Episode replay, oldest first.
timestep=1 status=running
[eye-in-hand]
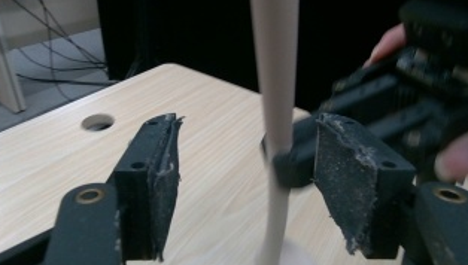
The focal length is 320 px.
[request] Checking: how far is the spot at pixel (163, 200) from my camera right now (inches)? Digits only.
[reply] 3.2
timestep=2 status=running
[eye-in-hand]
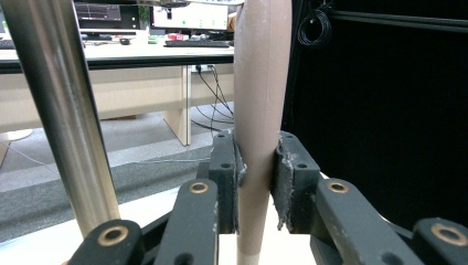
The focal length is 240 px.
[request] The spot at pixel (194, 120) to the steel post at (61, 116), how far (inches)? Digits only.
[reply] 76.3
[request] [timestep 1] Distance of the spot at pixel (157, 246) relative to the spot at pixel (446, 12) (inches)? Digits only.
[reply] 6.8
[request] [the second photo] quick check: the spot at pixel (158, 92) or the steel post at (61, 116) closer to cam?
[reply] steel post at (61, 116)
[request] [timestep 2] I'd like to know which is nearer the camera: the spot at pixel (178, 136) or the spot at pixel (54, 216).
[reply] spot at pixel (54, 216)
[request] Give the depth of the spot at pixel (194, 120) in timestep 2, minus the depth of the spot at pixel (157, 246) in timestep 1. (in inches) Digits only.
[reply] 76.0
